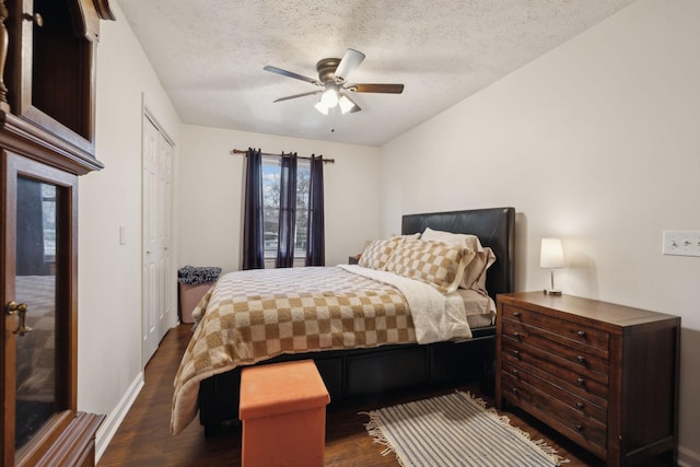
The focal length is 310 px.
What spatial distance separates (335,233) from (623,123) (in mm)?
3545

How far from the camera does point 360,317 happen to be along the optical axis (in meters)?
1.95

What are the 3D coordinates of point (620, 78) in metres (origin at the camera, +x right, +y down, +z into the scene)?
(1.63, -0.93, 1.88)

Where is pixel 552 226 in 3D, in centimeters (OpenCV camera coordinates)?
(148, -5, 228)

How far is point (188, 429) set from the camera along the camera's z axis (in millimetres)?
1841

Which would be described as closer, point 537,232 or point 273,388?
point 273,388

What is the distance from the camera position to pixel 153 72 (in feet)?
8.68

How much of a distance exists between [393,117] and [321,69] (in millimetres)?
1416

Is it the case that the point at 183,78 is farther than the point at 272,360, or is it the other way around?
the point at 183,78

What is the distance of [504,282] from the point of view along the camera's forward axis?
2529 millimetres

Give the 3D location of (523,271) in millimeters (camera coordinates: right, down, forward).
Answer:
(1401, 309, 2521)

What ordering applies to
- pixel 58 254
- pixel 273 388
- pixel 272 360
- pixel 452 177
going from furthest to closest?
pixel 452 177, pixel 272 360, pixel 273 388, pixel 58 254

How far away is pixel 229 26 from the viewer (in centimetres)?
207

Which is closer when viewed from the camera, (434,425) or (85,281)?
(85,281)

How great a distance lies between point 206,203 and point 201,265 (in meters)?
0.82

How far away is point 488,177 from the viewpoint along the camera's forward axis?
2852 mm

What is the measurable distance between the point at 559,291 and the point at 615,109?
3.92 feet

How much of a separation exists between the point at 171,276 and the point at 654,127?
4.33m

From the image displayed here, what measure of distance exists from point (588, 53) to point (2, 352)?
2.99m

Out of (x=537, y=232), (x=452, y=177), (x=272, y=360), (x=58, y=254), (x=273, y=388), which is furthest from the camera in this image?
(x=452, y=177)

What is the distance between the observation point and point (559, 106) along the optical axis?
2.24m

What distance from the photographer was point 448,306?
7.06 ft

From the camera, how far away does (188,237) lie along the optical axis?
4.11 metres
